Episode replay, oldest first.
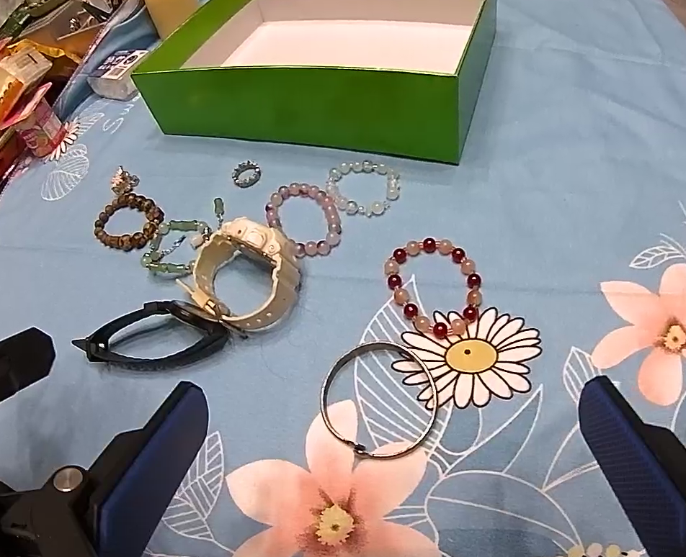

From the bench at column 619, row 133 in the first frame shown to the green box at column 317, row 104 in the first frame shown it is 22.8cm.
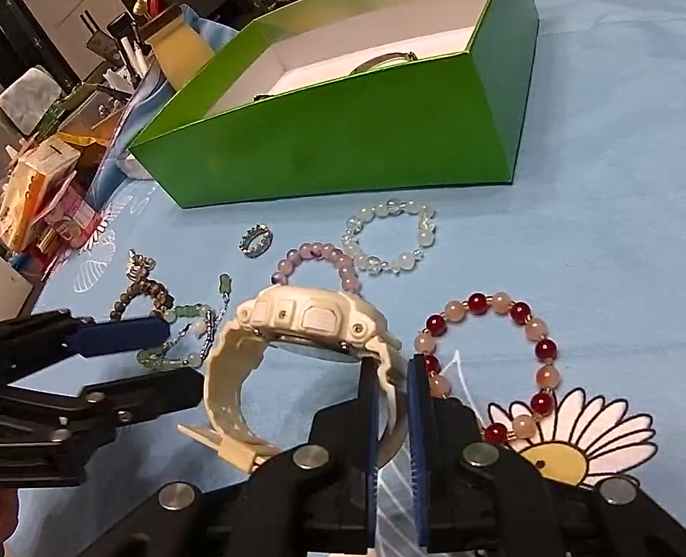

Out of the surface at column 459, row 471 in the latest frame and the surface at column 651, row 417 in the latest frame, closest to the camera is the surface at column 459, row 471 in the latest frame.
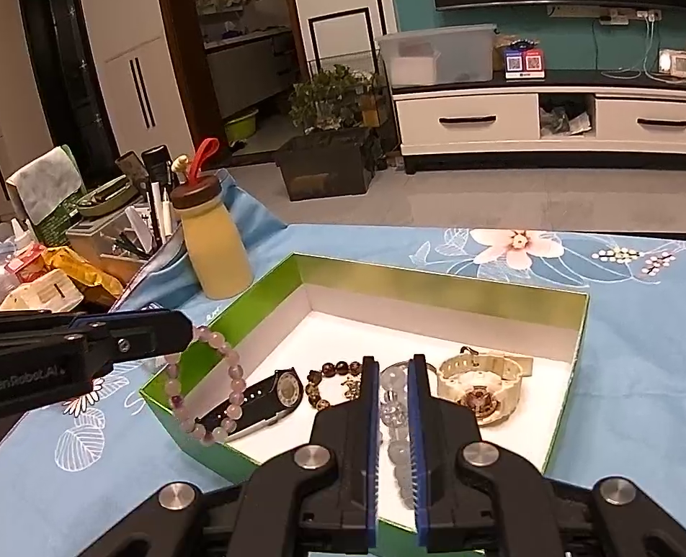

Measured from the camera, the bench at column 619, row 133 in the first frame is 27.7cm away.
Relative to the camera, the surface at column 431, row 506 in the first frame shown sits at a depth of 18.7cm.
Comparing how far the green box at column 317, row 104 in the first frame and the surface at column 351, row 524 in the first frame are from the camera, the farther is the green box at column 317, row 104 in the first frame.
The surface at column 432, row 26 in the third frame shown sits 179.4cm from the camera.
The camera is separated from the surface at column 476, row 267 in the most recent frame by 47.0cm.
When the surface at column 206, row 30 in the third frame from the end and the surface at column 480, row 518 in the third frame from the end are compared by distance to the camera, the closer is the surface at column 480, row 518 in the third frame from the end.
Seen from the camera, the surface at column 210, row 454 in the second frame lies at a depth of 19.2cm.
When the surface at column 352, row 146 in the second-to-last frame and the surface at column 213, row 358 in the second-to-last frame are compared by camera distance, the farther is the surface at column 352, row 146 in the second-to-last frame.
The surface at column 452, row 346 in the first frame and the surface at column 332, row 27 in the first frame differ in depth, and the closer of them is the surface at column 452, row 346 in the first frame.
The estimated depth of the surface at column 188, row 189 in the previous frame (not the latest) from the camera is 32.7cm.
